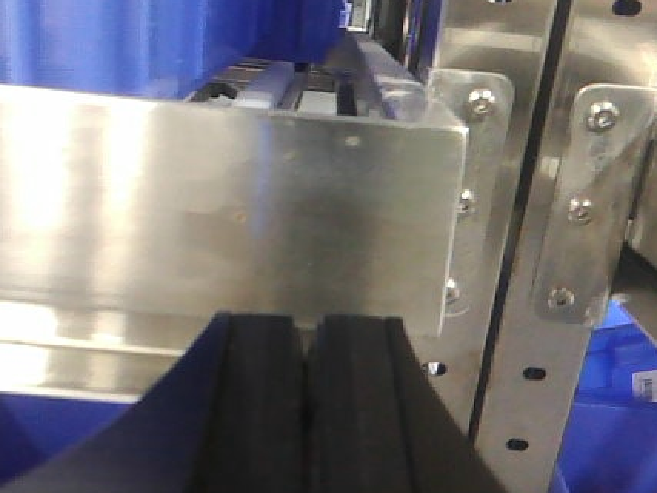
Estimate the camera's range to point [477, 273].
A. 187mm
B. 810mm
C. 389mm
C
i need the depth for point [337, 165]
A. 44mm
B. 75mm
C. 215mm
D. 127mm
C
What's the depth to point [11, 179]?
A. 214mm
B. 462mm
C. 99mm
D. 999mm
A
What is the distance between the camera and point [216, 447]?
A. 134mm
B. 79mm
B
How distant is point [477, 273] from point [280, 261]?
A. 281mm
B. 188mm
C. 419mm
B
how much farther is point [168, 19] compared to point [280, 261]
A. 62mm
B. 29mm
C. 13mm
A
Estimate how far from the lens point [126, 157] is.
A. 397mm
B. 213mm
B
